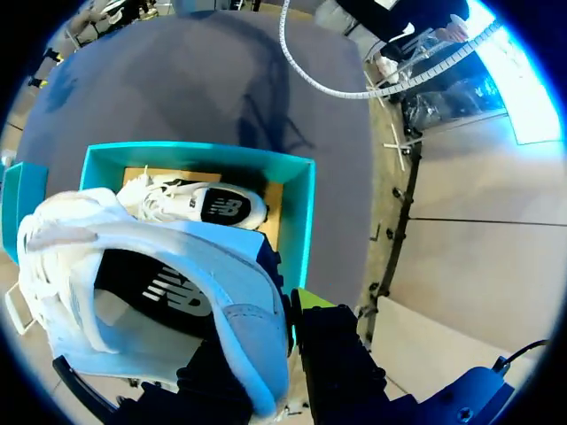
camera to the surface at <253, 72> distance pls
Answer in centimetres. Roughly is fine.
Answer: 36 cm
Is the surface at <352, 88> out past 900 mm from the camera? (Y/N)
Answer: N
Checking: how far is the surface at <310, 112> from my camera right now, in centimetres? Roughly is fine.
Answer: 40 cm
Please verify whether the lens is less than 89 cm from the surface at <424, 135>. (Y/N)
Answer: N
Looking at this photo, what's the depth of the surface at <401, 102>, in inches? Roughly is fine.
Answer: 57 in
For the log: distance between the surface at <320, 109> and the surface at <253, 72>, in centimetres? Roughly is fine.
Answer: 20 cm
